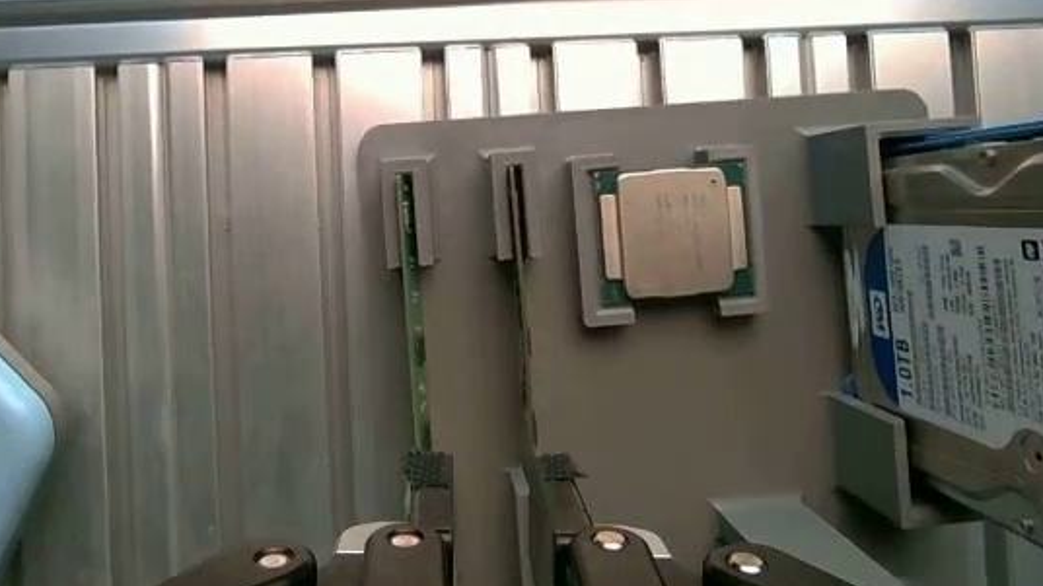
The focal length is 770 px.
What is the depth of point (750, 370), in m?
0.273
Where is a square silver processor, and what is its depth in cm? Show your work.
Position in the image: (672, 209)
Edges: (670, 171), (680, 295)
Size in pixels = sqrt((680 - 670)**2 + (295 - 171)**2) = 124 px
Real size ~ 4.2 cm
Depth = focal length * real size / size in pixels = 770 * 4.2 / 124 = 26.1 cm
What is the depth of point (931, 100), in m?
0.286
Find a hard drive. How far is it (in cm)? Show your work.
Position in the image: (966, 312)
Edges: (962, 135), (962, 501)
Size in pixels = 501 - 135 = 366 px
Real size ~ 10.4 cm
Depth = focal length * real size / size in pixels = 770 * 10.4 / 366 = 21.9 cm
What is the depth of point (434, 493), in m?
0.127
